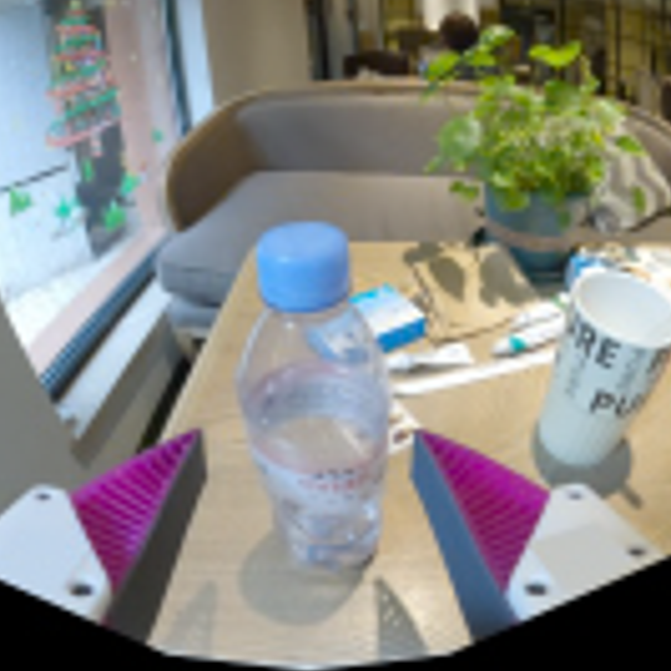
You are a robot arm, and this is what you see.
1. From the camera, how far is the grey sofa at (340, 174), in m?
The grey sofa at (340, 174) has a depth from the camera of 1.41 meters.
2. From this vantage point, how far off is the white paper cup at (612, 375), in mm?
The white paper cup at (612, 375) is at a depth of 238 millimeters.
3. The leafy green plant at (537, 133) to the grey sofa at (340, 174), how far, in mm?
The real-world distance between the leafy green plant at (537, 133) and the grey sofa at (340, 174) is approximately 1077 millimeters.
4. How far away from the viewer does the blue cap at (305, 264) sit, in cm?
The camera is separated from the blue cap at (305, 264) by 14 centimeters.
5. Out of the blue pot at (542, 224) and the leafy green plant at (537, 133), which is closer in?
Of the blue pot at (542, 224) and the leafy green plant at (537, 133), the camera is closer to the leafy green plant.
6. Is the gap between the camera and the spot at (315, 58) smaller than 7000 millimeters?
yes
